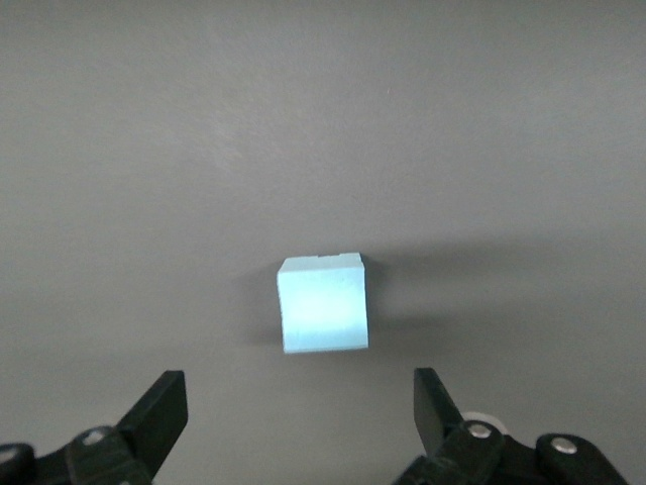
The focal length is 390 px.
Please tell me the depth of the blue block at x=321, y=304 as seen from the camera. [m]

0.271 m.

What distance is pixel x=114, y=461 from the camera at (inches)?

3.6 in.

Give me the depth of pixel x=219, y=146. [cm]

31.3 cm.

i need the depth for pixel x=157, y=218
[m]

0.322 m.

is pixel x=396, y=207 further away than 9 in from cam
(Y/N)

Y.

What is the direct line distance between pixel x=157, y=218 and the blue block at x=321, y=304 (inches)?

6.2 in.

